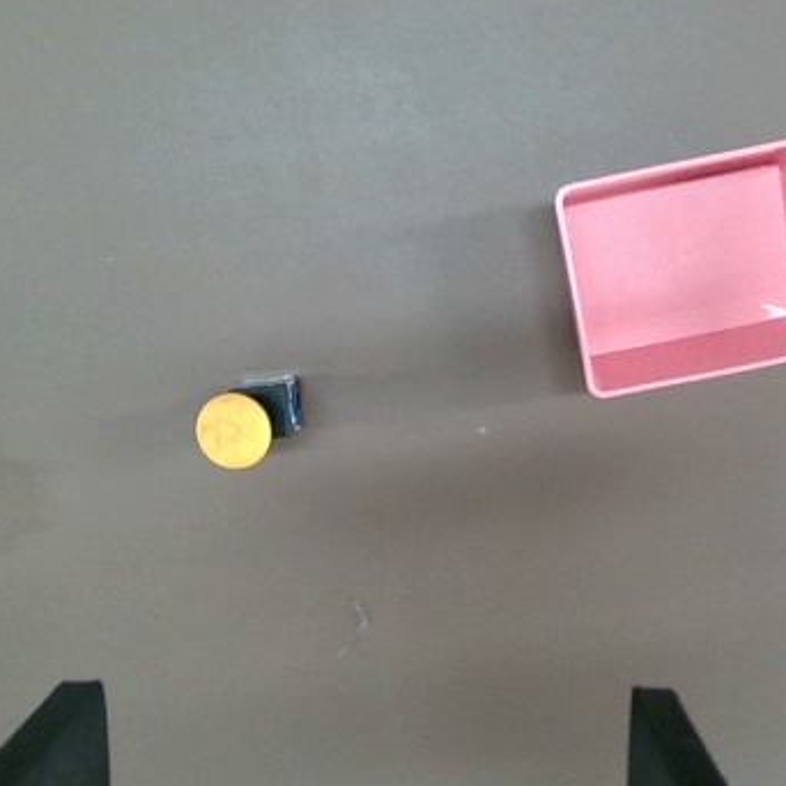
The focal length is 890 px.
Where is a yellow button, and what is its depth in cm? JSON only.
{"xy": [233, 428], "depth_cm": 44.4}
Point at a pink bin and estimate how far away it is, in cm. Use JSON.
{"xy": [713, 267], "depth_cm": 51.0}
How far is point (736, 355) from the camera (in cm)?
47.6
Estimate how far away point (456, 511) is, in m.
0.538
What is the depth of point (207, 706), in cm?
56.4
